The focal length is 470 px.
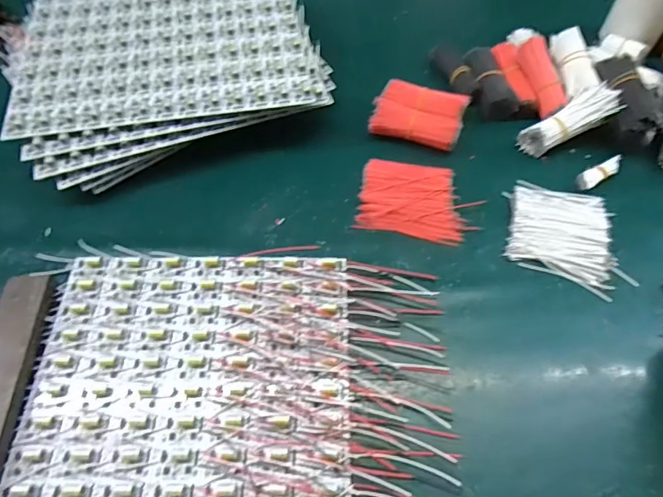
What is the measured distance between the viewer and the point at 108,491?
340 mm

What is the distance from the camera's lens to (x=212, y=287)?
414mm

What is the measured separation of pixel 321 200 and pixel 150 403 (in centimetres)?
23.3

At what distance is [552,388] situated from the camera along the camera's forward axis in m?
0.37

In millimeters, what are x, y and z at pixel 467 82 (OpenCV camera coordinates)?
(155, -189, 533)

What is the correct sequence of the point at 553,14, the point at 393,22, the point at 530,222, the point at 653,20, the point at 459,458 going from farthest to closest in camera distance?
the point at 553,14, the point at 393,22, the point at 653,20, the point at 530,222, the point at 459,458

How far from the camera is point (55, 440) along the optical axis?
0.36 metres

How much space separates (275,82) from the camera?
0.47 metres

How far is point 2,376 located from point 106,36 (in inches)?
13.55

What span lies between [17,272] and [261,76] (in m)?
0.29

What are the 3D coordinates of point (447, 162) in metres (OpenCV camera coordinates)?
(0.122, -0.091, 0.495)

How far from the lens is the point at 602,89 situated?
480mm

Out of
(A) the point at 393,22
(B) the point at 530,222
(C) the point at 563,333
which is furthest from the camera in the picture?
(A) the point at 393,22

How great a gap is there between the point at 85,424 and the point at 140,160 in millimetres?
236

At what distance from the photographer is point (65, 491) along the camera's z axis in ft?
1.11

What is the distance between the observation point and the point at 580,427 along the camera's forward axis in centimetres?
35.8

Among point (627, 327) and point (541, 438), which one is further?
point (627, 327)

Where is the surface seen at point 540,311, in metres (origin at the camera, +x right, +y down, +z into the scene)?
(0.177, 0.053, 0.403)

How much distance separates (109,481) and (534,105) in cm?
52.5

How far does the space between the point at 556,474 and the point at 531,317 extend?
119mm

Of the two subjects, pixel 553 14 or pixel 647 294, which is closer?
pixel 647 294

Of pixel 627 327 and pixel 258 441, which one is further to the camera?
pixel 627 327

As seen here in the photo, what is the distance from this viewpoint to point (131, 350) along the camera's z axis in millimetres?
386
